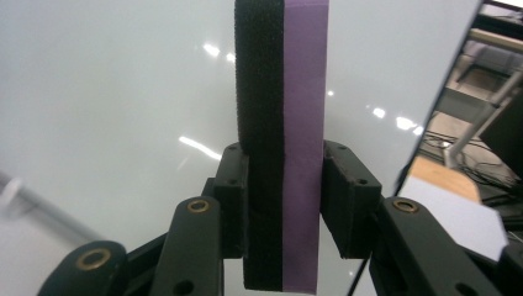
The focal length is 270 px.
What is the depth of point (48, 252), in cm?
22.6
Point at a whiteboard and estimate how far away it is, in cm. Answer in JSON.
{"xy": [111, 93], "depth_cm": 22.4}
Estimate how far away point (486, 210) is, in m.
0.39
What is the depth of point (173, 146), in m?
0.21
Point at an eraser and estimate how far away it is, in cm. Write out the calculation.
Location: (284, 153)
Opposite edges: (241, 146), (322, 146)
Size in pixels = 322 − 241 = 81 px
Real size ≈ 2.8 cm
Distance from the camera = focal length × real size ÷ size in pixels = 270 × 2.8 ÷ 81 = 9.3 cm
